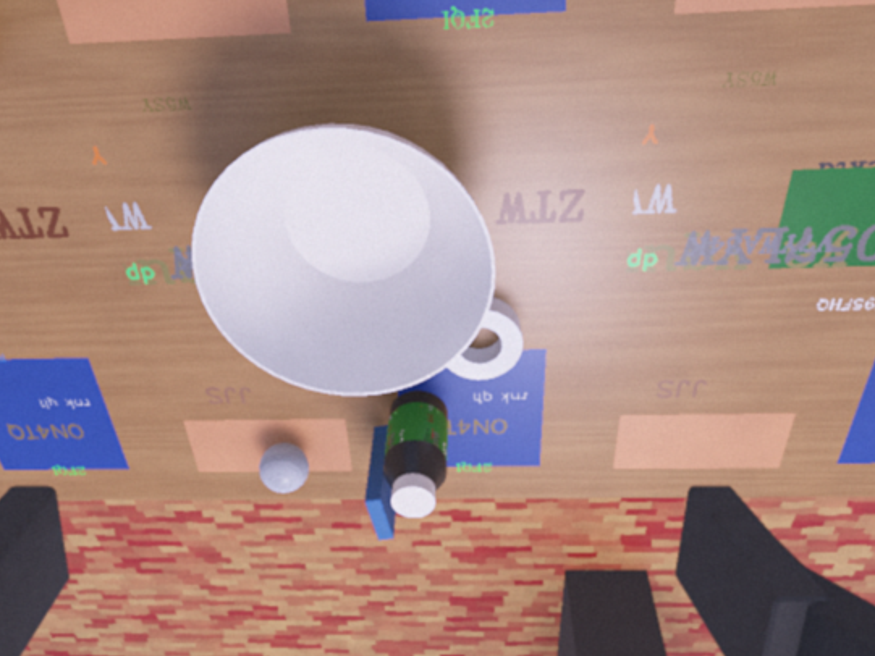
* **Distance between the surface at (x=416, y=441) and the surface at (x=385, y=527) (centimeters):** 7.2
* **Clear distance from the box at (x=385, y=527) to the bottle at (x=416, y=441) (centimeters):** 0.4
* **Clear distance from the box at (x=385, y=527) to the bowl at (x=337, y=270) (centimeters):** 9.4
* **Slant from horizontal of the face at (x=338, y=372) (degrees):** 72
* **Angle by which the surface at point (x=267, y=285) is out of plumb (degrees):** 31
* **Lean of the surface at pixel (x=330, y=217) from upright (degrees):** 90
